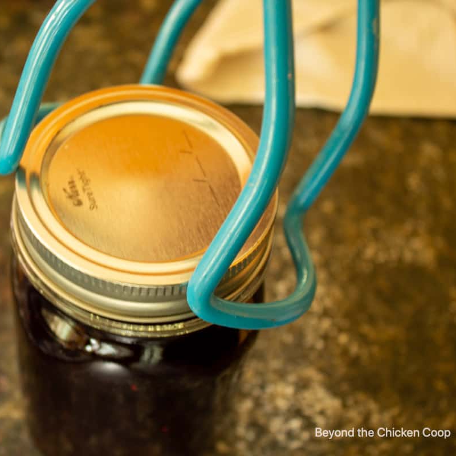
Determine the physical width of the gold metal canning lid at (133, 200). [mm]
70 millimeters.
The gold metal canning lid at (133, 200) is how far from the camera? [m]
0.292 meters.
